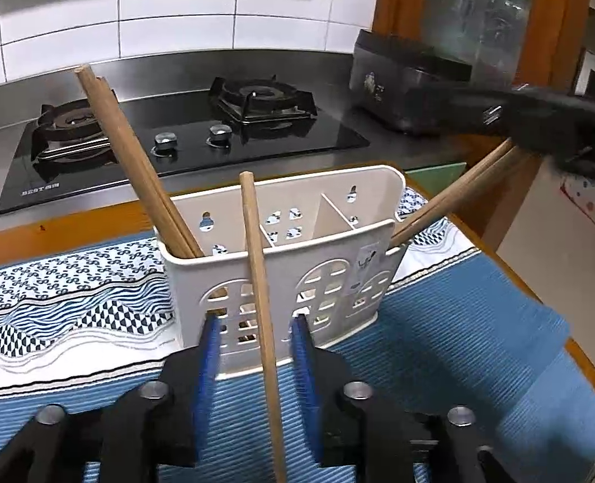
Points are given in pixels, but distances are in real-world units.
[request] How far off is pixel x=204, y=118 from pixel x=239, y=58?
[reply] ~31.0 cm
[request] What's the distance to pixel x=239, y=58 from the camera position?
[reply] Roughly 89.4 cm.
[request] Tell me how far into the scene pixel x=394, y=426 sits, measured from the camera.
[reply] Pixel x=394, y=426 sits about 7.1 cm away.
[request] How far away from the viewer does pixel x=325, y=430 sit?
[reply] Around 7.3 cm.
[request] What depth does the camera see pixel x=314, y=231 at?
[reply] Maybe 28.3 cm.
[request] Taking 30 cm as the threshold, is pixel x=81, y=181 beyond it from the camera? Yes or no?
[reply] yes
